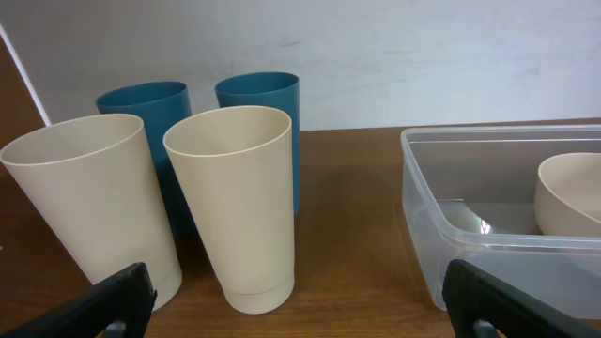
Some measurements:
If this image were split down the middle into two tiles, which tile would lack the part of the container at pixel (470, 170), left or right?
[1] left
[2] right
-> 1
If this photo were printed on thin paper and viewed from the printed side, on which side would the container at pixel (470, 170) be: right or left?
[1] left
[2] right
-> 2
